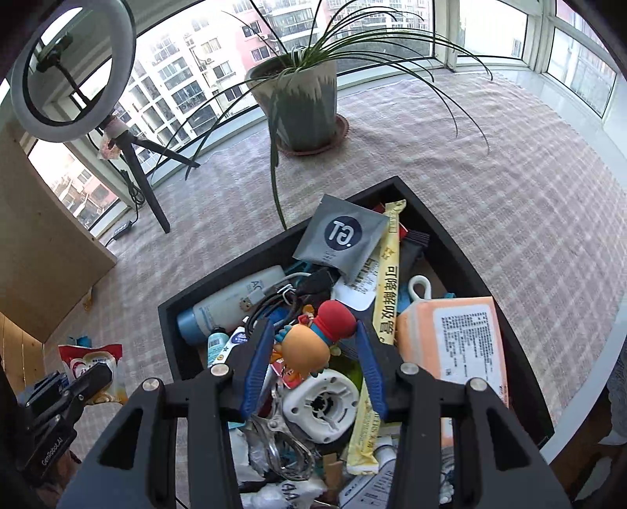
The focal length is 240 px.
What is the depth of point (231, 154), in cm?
39.7
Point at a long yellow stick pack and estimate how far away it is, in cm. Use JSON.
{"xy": [386, 282], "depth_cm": 19.1}
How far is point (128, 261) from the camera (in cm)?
35.0
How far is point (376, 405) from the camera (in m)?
0.070
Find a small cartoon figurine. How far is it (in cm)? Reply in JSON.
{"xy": [314, 345], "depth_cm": 10.5}
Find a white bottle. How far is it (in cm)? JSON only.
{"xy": [231, 302], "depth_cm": 24.0}
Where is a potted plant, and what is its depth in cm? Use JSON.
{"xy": [302, 102], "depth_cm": 26.1}
